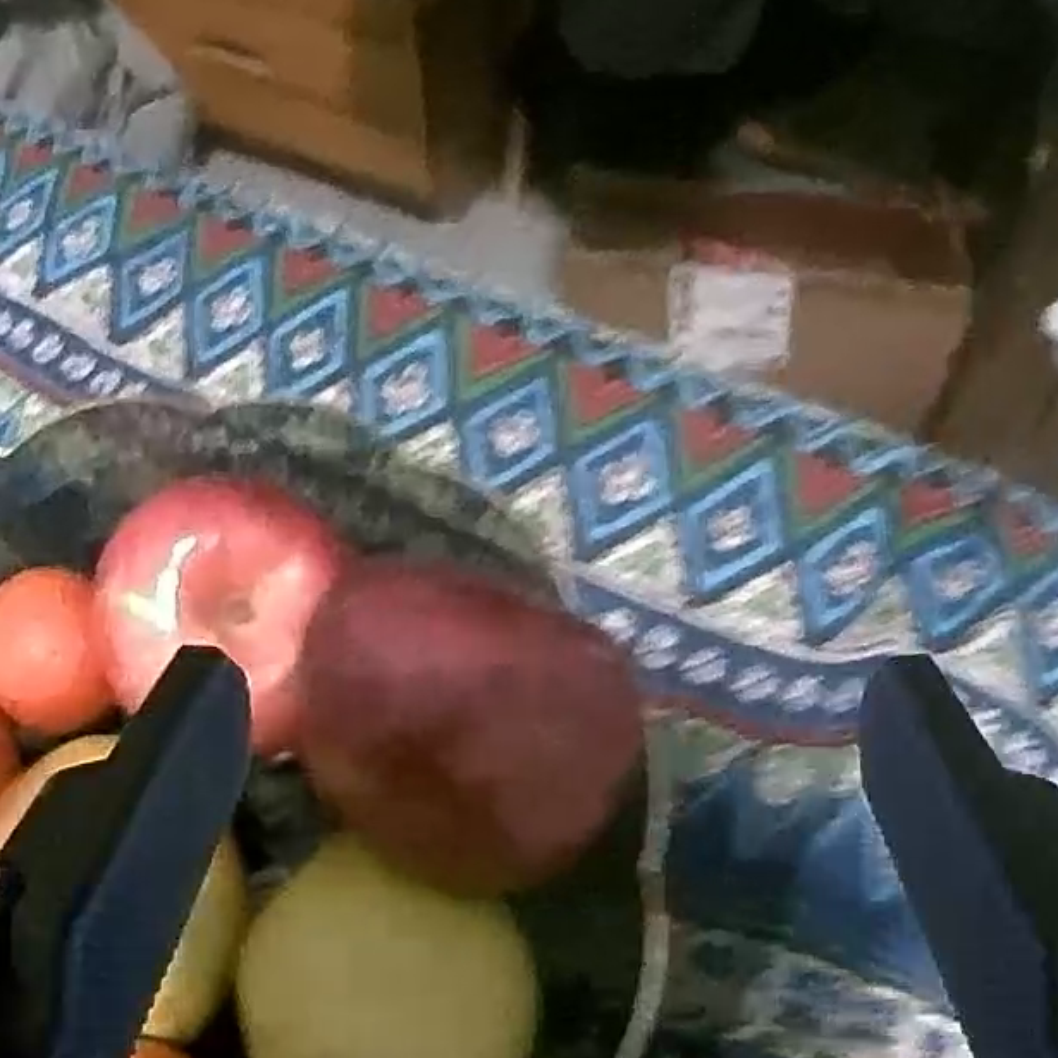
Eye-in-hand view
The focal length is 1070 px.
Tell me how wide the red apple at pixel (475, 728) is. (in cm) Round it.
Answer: 7 cm
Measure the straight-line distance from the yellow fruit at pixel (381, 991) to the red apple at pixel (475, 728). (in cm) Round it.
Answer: 6 cm
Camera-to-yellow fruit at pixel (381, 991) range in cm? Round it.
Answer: 18 cm
